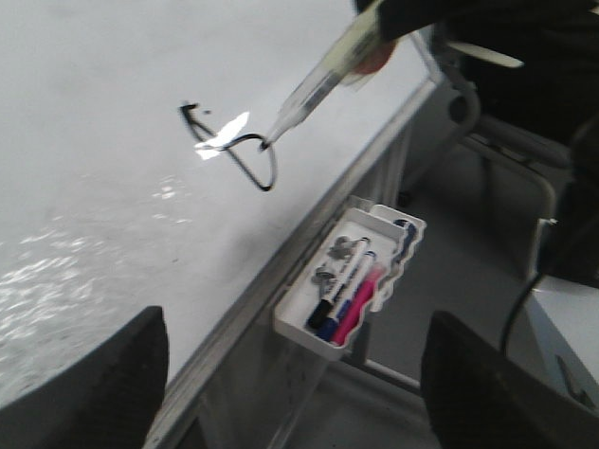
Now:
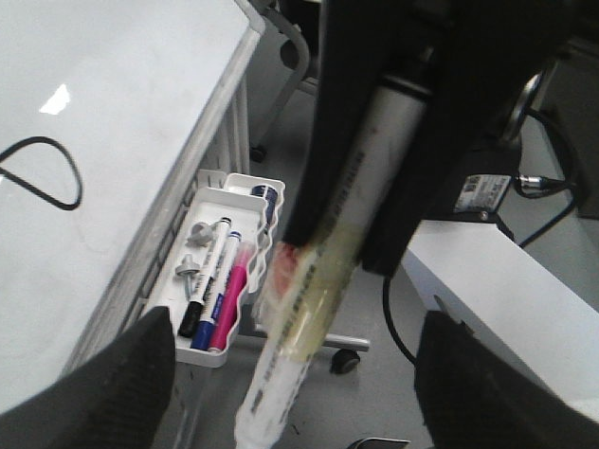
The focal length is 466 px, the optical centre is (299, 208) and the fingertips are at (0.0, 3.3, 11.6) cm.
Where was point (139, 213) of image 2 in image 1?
[307, 207]
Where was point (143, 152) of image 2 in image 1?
[320, 161]
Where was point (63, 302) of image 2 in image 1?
[246, 255]
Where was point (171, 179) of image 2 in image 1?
[335, 187]
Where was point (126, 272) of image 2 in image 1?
[289, 247]
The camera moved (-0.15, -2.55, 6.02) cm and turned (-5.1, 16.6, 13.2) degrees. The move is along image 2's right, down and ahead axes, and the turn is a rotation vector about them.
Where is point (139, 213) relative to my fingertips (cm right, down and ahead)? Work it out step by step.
Same point in image 1: (307, 207)
Lens distortion: small
With the camera's turn undone = (307, 207) rotated by (5.1, -16.6, -13.2) degrees = (164, 179)
Shift in y = 179 - 213 = -34 px
Pixels from centre = 179 - 208 = -29 px
Depth = (focal length · move down - pixels from centre · move ahead) / shift = (466 · (-2.55) - (-29) · 6.02) / (-34) = (-1188.3 - (-174.58)) / (-34) = -1013.72 / (-34) = 29.8 cm
Right of the camera = (x - centre x) · depth / focal length = (139 - 299) · 29.8 / 466 = -10.2 cm
Down from the camera = (y - centre y) · depth / focal length = (213 - 208) · 29.8 / 466 = 0.3 cm
From the fingertips = (right, down, depth) - fingertips = (-10.2, 0.3, 29.8) - (0.0, 3.3, 11.6) = (-10.2, -3.0, 18.2) cm
Between the fingers? no
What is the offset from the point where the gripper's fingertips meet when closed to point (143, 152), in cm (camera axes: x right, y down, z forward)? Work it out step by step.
Same point in image 1: (320, 161)
Lens distortion: small
With the camera's turn undone = (320, 161) rotated by (5.1, -16.6, -13.2) degrees = (166, 129)
Shift in x = 166 - 143 = 23 px
Pixels from centre = 166 - 299 = -133 px
Depth = (focal length · move right - pixels from centre · move ahead) / shift = (466 · (-0.15) - (-133) · 6.02) / 23 = (-69.9 - (-800.66)) / 23 = 730.76 / 23 = 31.8 cm
Right of the camera = (x - centre x) · depth / focal length = (143 - 299) · 31.8 / 466 = -10.6 cm
Down from the camera = (y - centre y) · depth / focal length = (152 - 208) · 31.8 / 466 = -3.8 cm
From the fingertips = (right, down, depth) - fingertips = (-10.6, -3.8, 31.8) - (0.0, 3.3, 11.6) = (-10.6, -7.1, 20.2) cm
Between the fingers? no
